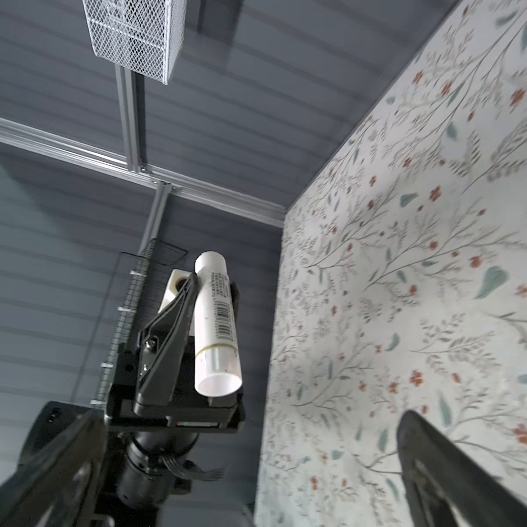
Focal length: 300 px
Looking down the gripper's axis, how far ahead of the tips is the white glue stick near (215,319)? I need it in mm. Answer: Approximately 77mm
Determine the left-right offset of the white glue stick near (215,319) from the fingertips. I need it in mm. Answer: Left: 19mm
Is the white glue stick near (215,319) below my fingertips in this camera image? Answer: No
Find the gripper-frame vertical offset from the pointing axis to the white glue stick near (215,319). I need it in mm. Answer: Down: 20mm
